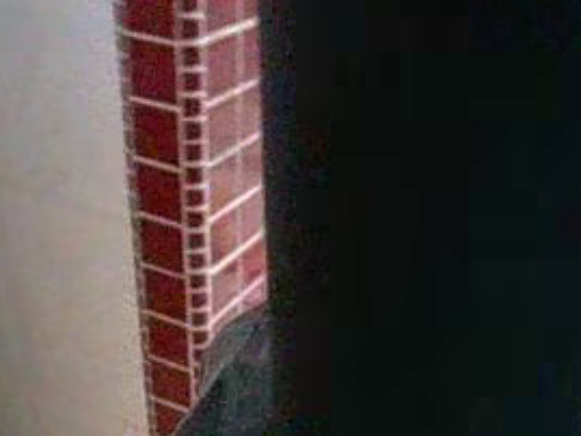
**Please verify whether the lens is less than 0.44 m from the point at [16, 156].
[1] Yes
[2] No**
2

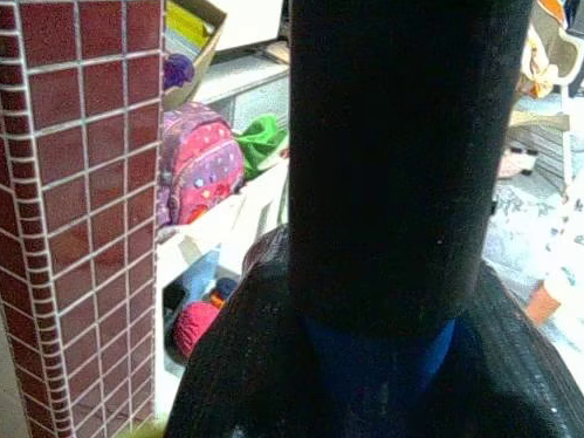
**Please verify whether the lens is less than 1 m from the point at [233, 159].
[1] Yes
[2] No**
1

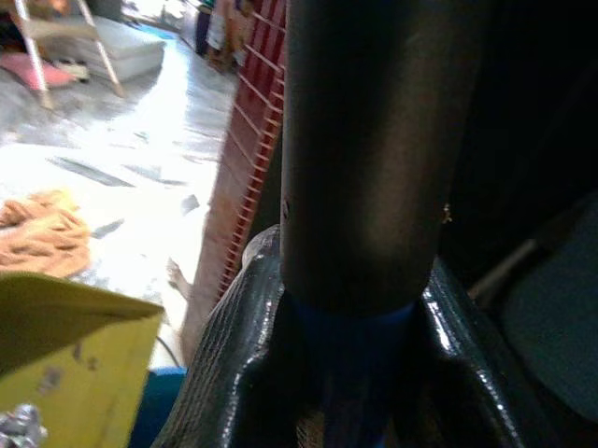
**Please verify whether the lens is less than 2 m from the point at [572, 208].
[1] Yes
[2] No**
1

